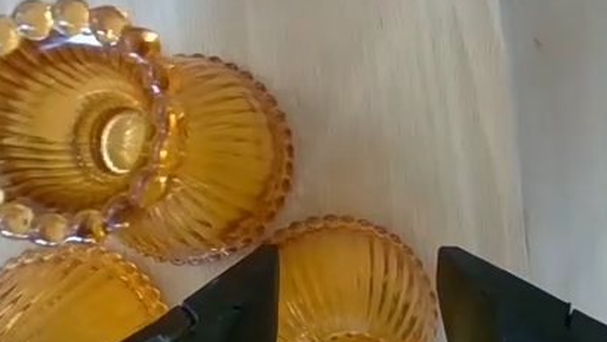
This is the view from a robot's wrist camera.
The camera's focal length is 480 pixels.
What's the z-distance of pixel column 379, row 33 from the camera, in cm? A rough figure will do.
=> 17
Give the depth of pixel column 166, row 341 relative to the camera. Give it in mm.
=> 65
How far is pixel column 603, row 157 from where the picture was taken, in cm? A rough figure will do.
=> 21
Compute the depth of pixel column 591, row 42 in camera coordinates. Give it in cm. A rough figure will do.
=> 22
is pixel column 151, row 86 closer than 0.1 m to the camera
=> yes
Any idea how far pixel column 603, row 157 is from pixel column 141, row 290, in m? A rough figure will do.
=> 0.20
